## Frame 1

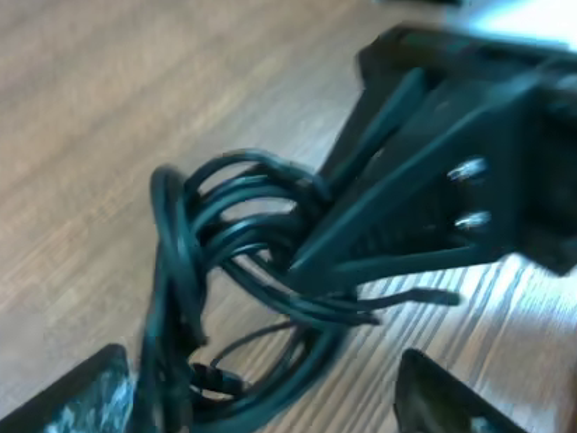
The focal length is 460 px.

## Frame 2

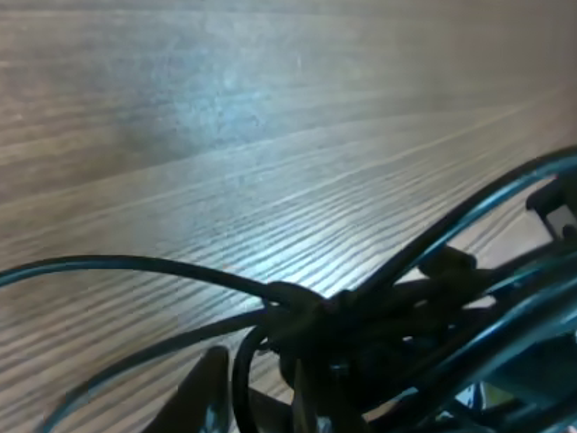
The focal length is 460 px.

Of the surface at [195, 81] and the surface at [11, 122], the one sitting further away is the surface at [195, 81].
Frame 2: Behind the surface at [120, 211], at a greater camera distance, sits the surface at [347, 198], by 0.115 m.
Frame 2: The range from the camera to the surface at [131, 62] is 0.184 m.
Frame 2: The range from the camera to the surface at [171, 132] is 0.204 m.
